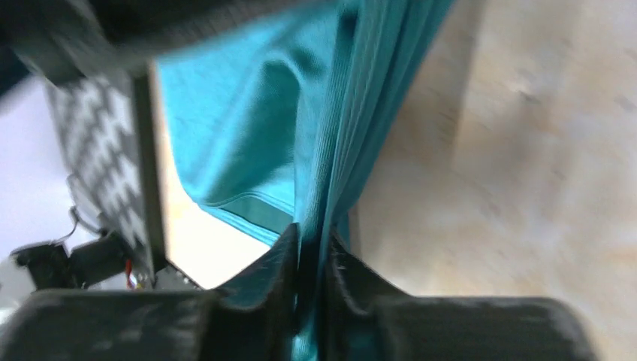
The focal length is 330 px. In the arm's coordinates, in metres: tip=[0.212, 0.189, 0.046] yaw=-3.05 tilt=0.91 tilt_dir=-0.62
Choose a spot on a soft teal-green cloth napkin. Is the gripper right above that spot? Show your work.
Soft teal-green cloth napkin: at (284, 93)
Going straight down, the gripper lands at: (352, 208)
Gap right in the picture ≈ -0.044 m
Gap up in the picture ≈ 0.056 m
Picture right, in the arm's axes = (cos(yaw), sin(yaw)) = (cos(-3.05), sin(-3.05)) = (-0.996, -0.091)
Picture up, in the arm's axes = (-sin(yaw), cos(yaw)) = (0.091, -0.996)
Move = gap right × picture right + gap up × picture up = -0.044 × (-0.996, -0.091) + 0.056 × (0.091, -0.996) = (0.049, -0.052) m
Goal = tip + move = (0.212, 0.189) + (0.049, -0.052) = (0.261, 0.137) m
Length of the move = √(0.049² + (-0.052)²) = 0.071 m
Lined up (within 0.02 m)? 0.071 ≥ 0.02, so no
